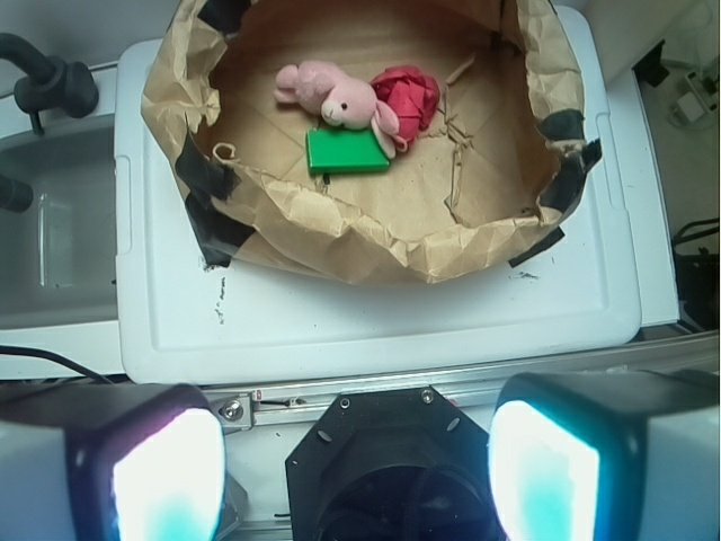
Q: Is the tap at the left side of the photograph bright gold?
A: No, it is dark grey.
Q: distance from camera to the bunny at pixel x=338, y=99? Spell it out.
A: Twenty-nine centimetres.
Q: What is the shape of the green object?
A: The green object is a rectangular block.
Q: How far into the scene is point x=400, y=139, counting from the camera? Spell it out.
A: Thirty centimetres.
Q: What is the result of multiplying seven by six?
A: Seven multiplied by six equals forty-two.
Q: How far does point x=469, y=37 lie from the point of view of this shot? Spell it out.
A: Thirty-two centimetres.
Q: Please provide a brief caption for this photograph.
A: Items in a paper-lined enclosure beside a sink
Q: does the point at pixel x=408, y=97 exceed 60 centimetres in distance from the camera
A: Nope.
